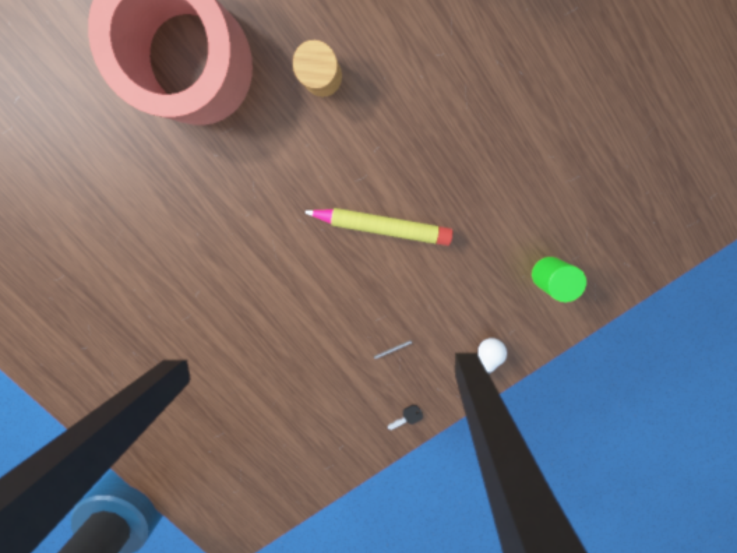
Query: Given the cylinder at (317, 67) and the marker at (384, 225), return the one farther from the camera.
Result: The marker.
Query: What depth would a depth sensor at the camera report for the key at (409, 416)? Round it.
Result: Roughly 16 inches.
Query: Which object has the greater depth, the point at (418, 27) or the bulb at (492, 354)?
Result: The bulb at (492, 354).
Query: Tell me the distance between the camera and the point at (398, 296). Round it.
Result: Roughly 15 inches.
